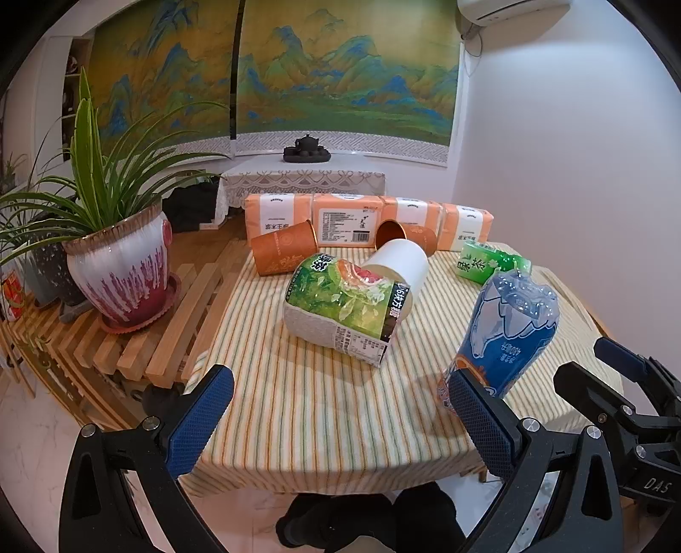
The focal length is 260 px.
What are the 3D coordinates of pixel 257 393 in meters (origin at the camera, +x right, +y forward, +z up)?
(-0.075, 0.211, -0.092)

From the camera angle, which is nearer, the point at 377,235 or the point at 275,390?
the point at 275,390

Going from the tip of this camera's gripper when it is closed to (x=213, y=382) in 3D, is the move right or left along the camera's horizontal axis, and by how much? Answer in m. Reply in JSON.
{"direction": "left", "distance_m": 0.051}

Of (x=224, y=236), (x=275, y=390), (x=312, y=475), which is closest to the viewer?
(x=312, y=475)

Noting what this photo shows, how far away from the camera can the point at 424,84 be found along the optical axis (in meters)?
1.302

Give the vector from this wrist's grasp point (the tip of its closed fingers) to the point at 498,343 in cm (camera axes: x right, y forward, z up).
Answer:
(10.4, 1.8, 0.0)

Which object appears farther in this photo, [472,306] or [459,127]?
[459,127]

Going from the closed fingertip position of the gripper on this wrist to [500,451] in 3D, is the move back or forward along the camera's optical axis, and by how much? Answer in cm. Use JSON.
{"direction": "back", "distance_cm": 7.0}

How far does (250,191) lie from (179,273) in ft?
2.461

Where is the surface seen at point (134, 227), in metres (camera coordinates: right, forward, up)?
(-0.229, 0.216, 0.069)

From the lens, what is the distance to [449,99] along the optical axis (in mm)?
1360

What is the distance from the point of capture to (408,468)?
0.173 metres

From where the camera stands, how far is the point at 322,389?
222 mm

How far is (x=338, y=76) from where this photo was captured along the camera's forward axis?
4.154ft

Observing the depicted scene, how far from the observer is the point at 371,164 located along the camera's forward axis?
121.9cm

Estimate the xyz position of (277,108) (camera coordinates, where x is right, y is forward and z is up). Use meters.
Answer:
(-0.421, 1.370, 1.182)

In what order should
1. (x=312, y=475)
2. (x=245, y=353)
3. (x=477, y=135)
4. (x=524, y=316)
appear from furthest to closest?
1. (x=477, y=135)
2. (x=245, y=353)
3. (x=312, y=475)
4. (x=524, y=316)

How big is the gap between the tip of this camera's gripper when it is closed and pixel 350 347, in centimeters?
8.9

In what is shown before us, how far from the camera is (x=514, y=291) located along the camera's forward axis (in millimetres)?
147

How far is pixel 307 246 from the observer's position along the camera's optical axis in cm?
33.7

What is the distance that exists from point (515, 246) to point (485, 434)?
55.35 inches

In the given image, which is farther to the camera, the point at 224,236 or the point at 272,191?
the point at 224,236

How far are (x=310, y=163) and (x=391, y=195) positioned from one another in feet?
2.648

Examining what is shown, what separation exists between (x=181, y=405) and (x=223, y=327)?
0.215m

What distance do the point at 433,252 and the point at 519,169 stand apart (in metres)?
1.136

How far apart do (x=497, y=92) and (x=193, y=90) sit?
1.951m

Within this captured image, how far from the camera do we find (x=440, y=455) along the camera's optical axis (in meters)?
0.171
